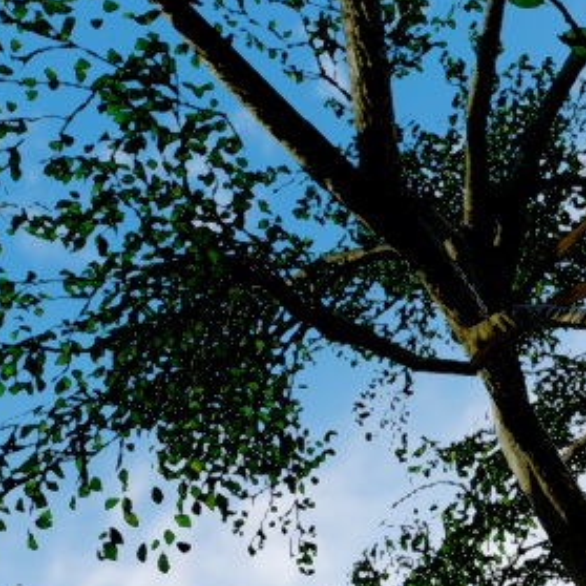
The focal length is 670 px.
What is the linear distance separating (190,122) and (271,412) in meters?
2.23

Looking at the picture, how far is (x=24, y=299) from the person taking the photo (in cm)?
662

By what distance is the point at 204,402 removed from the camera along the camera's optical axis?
5.52 meters

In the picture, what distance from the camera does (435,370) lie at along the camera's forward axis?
579cm

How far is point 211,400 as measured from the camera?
5.64 meters

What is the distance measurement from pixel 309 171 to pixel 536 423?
1806 millimetres

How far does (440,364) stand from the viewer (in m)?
5.75

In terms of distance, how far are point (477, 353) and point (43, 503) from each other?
11.1 ft

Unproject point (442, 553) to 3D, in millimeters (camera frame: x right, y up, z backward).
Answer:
(1878, -3190, -8090)

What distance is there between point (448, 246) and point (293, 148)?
4.73 meters

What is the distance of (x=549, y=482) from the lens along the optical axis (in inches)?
134

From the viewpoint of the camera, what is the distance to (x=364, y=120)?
1.86 m

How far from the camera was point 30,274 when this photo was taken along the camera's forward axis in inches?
198

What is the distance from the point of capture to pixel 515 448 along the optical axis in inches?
195

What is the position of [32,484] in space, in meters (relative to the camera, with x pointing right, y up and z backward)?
(-1.68, -1.28, -4.98)

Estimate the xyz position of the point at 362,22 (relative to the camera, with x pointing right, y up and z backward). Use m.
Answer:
(0.17, 0.61, -1.51)
